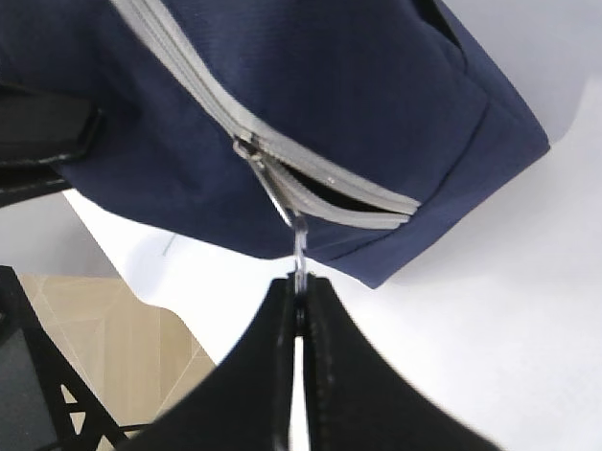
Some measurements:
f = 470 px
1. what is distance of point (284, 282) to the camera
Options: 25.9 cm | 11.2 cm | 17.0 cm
11.2 cm
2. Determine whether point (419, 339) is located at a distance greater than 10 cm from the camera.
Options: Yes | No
Yes
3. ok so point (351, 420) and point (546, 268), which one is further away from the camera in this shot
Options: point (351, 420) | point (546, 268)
point (546, 268)
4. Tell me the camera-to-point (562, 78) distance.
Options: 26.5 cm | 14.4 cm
26.5 cm
